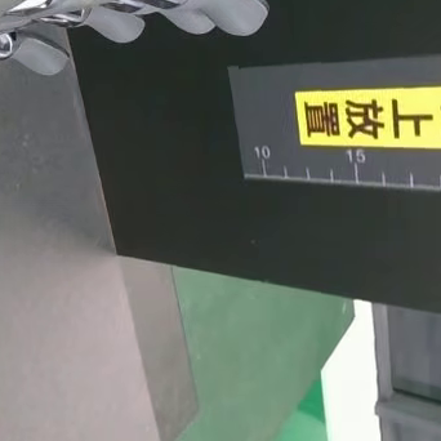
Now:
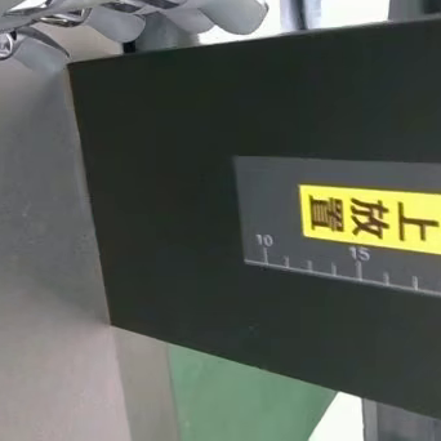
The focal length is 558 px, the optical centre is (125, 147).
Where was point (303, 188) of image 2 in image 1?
[298, 96]
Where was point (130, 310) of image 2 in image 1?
[136, 236]
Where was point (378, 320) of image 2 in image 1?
[376, 221]
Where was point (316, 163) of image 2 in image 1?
[310, 68]
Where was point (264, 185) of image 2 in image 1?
[260, 96]
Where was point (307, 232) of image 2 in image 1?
[304, 140]
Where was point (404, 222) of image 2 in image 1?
[398, 119]
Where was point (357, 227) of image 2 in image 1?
[353, 129]
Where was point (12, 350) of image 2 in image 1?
[20, 275]
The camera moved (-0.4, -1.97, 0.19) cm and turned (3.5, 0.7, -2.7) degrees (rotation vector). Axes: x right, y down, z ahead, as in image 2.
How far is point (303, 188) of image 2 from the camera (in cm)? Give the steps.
Same point in image 1: (298, 96)
Lens distortion: small
With the camera's turn undone = (298, 96) rotated by (-3.5, -0.7, 2.7) degrees = (291, 138)
Disparity in y = 138 - 188 = -50 px
Pixels from centre = 138 - 147 = -9 px
Depth = (focal length * move down - pixels from centre * move ahead) / disparity = (558 * (-1.97) - (-9) * 0.19) / (-50) = (-1099.26 - (-1.71)) / (-50) = -1097.55 / (-50) = 22.0 cm
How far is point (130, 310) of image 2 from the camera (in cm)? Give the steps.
Same point in image 1: (136, 236)
Lens distortion: small
With the camera's turn undone = (136, 236) rotated by (-3.5, -0.7, 2.7) degrees = (124, 272)
Disparity in y = 272 - 310 = -38 px
Pixels from centre = 272 - 147 = 125 px
Depth = (focal length * move down - pixels from centre * move ahead) / disparity = (558 * (-1.97) - 125 * 0.19) / (-38) = (-1099.26 - 23.75) / (-38) = -1123.01 / (-38) = 29.6 cm
